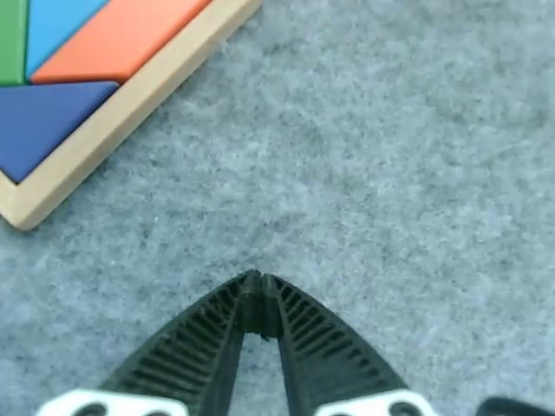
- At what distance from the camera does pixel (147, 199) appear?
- 0.141m
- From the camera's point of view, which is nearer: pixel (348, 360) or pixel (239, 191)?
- pixel (348, 360)
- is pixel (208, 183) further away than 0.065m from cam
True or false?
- true
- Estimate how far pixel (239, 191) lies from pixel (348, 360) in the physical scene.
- 0.074m
